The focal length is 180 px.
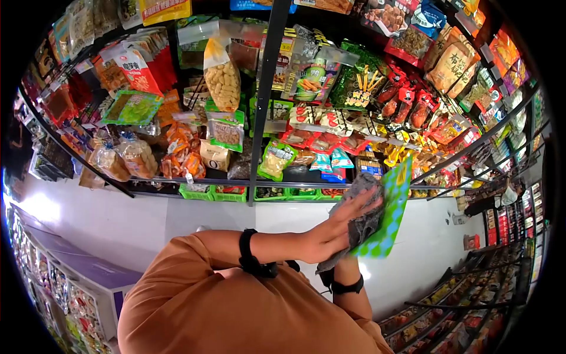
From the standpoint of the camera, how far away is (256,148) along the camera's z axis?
2.135 ft

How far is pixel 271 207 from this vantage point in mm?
1640

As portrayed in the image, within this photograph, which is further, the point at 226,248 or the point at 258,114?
the point at 258,114

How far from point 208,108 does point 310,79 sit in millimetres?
383

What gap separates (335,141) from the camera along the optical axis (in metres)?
0.79

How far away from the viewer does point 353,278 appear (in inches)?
12.13

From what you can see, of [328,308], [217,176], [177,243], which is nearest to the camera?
[328,308]

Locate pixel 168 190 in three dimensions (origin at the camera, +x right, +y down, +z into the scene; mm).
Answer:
(-913, 97, 1287)

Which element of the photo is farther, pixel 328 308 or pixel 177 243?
pixel 177 243

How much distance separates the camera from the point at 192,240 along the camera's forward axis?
303 mm

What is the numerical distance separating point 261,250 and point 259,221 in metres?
1.24

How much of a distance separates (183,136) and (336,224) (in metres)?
0.99

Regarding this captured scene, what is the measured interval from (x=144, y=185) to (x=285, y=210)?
1391mm

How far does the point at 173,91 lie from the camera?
1.903 feet

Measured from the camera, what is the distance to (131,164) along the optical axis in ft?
2.48

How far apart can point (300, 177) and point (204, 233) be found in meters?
0.87

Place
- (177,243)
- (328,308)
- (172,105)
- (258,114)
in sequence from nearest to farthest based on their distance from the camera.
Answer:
(328,308) → (177,243) → (258,114) → (172,105)

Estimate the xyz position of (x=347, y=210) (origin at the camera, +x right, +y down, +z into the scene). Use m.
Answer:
(0.112, 0.053, 0.285)

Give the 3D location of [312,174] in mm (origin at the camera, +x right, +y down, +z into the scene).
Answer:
(207, -28, 1151)

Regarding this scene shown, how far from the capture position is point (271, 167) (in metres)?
1.03

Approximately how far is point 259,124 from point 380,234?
43.9 cm

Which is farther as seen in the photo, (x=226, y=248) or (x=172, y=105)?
(x=172, y=105)

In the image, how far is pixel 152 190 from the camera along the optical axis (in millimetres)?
1248
